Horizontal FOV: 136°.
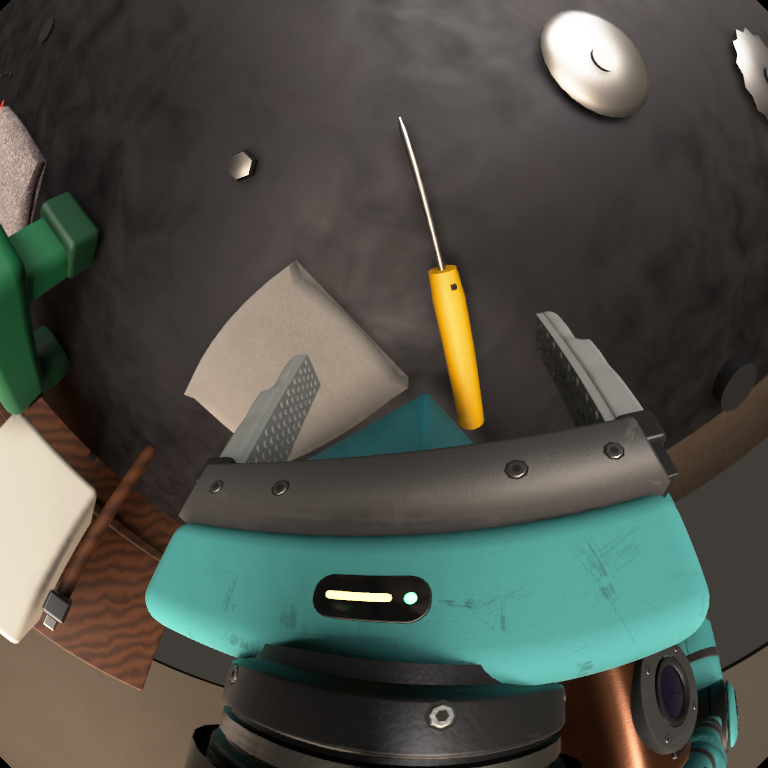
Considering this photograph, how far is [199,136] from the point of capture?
0.187 m

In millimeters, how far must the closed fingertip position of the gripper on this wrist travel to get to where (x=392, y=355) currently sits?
146

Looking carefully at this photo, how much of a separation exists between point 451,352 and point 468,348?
0.57 inches

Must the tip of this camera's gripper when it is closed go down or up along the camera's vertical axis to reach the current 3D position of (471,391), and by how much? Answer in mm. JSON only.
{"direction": "down", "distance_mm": 22}

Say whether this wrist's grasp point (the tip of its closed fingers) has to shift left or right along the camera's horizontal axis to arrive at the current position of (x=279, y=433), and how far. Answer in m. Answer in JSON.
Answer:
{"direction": "left", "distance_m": 0.059}

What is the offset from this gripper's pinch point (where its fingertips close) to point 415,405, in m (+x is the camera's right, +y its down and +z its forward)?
(0.010, 0.035, 0.129)

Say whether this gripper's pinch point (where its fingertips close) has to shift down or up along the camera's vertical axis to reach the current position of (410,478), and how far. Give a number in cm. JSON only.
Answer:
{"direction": "down", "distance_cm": 3.4}

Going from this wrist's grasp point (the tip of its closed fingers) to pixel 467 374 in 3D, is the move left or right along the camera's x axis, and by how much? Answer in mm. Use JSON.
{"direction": "right", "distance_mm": 54}

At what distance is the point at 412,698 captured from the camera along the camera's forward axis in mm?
24

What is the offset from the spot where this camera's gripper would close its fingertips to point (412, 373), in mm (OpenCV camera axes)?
(10, 6, 155)

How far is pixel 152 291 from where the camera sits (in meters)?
0.279

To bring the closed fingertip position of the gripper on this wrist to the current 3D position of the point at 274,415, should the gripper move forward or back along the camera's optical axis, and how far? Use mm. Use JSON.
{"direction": "back", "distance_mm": 29}

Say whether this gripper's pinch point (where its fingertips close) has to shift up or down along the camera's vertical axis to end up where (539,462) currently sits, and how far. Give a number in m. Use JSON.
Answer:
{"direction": "down", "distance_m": 0.031}

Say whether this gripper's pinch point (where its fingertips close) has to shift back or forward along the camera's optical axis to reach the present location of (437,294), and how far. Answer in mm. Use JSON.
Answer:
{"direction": "forward", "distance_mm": 84}

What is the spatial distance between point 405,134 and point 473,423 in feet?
0.831

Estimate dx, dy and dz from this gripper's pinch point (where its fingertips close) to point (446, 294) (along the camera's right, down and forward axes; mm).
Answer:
(29, -51, 81)

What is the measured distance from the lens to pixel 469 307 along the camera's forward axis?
0.856ft

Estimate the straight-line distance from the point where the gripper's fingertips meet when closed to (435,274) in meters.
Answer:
0.101

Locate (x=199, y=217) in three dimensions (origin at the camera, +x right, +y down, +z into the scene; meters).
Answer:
(-0.167, -0.151, 0.232)

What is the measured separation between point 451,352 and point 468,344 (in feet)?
0.051
